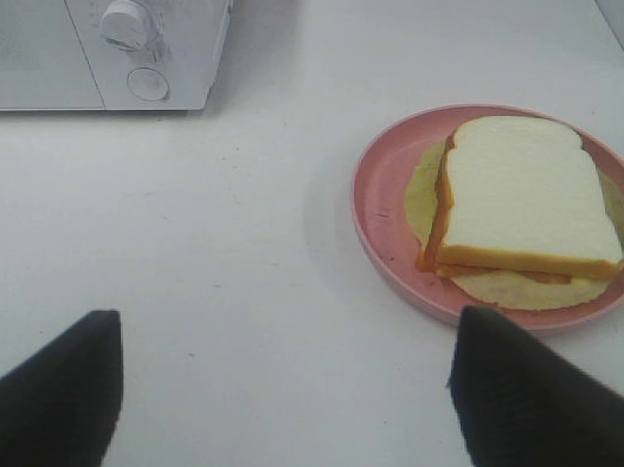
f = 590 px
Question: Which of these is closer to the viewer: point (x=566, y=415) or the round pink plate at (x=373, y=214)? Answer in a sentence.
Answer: It's point (x=566, y=415).

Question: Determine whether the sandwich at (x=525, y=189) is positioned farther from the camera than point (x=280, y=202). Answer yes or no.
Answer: No

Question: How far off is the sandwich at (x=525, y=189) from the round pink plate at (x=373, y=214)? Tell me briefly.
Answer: approx 11.1 centimeters

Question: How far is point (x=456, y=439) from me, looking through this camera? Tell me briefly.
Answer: Depth: 35.9 centimeters.

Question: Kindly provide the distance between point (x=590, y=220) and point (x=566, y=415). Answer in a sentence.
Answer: My estimate is 34.6 centimeters.

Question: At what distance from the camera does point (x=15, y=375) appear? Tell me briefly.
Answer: Approximately 8.7 centimeters.

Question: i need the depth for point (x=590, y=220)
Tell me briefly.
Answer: Around 39.4 centimeters.

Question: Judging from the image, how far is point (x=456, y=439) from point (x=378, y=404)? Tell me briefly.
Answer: Roughly 4.8 centimeters.

